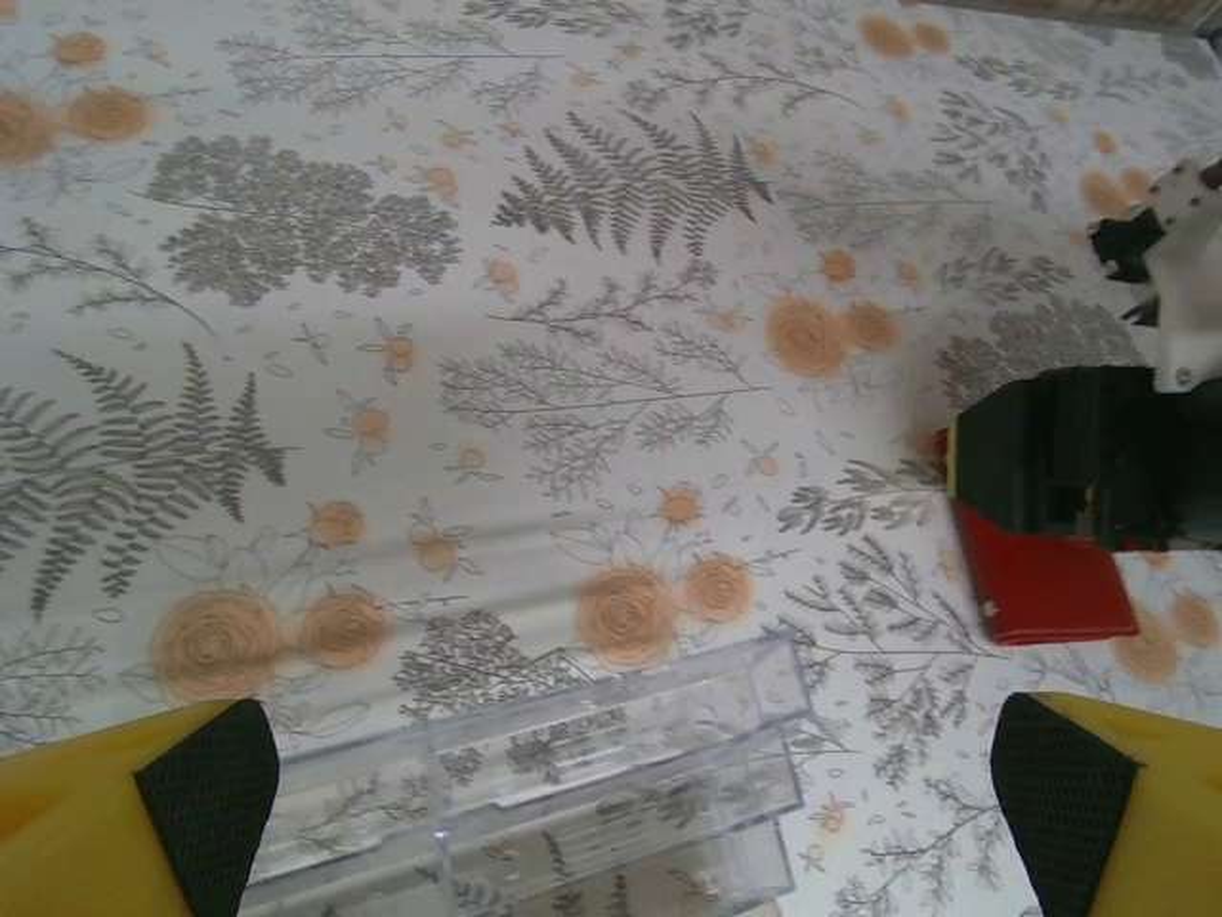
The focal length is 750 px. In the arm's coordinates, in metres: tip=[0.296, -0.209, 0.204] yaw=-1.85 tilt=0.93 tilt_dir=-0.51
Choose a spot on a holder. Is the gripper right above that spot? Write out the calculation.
Holder: pixel (1041, 583)
Where the gripper would land: (474, 782)
Gap right in the picture ~ 0.249 m
Gap up in the picture ~ 0.081 m
Picture right, in the arm's axes = (cos(yaw), sin(yaw)) = (cos(-1.85), sin(-1.85)) = (-0.276, -0.961)
Picture up, in the arm's axes = (-sin(yaw), cos(yaw)) = (0.961, -0.276)
Move = gap right * picture right + gap up * picture up = 0.249 * (-0.276, -0.961) + 0.081 * (0.961, -0.276) = (0.009, -0.262) m
Target = tip + move = (0.296, -0.209) + (0.009, -0.262) = (0.305, -0.471) m
Length of the move = sqrt(0.009**2 + (-0.262)**2) = 0.262 m
Lined up (within 0.02 m)? 0.262 >= 0.02, so no
